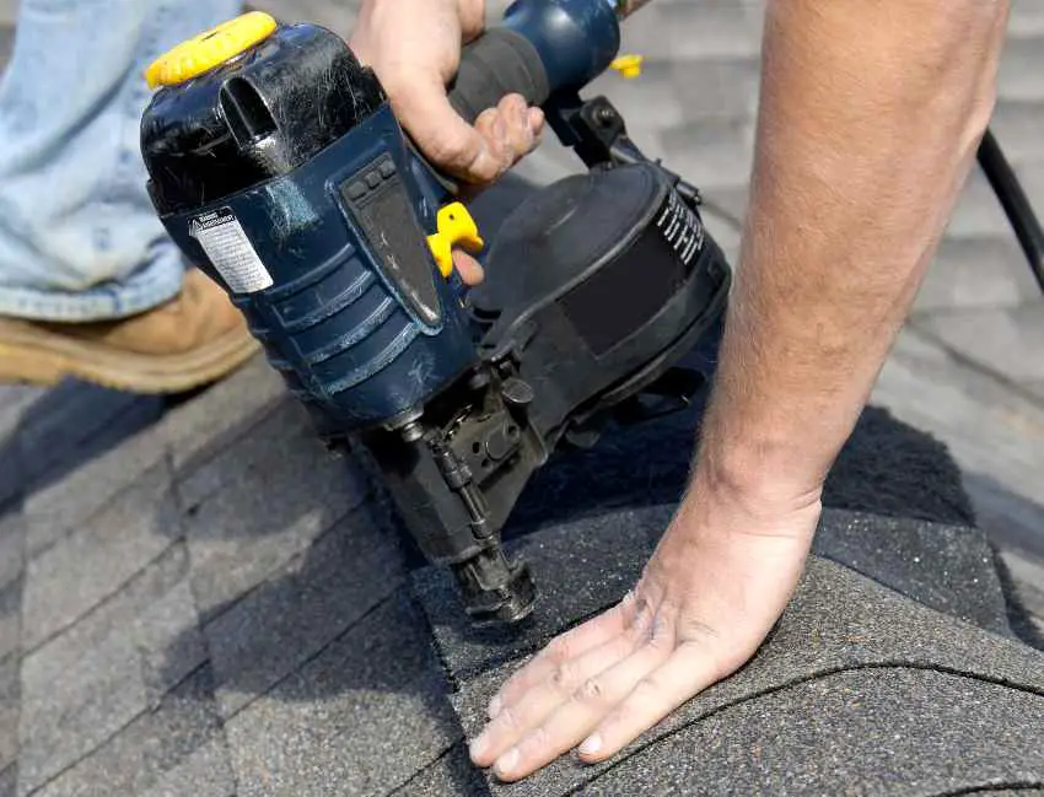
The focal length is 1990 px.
Let me know the depth of the black rubber grip. I need it in cm. Answer: 94.0
the depth at the yellow trigger lever at (453, 236) (cm)? Answer: 84.2
At what distance from the camera does pixel (378, 16) appear (cm)? Answer: 89.3
Which one is more in the foreground, pixel (60, 515) or pixel (833, 145)? Answer: pixel (833, 145)
For this image, is pixel (860, 154) less than 200 centimeters away from the camera? Answer: yes
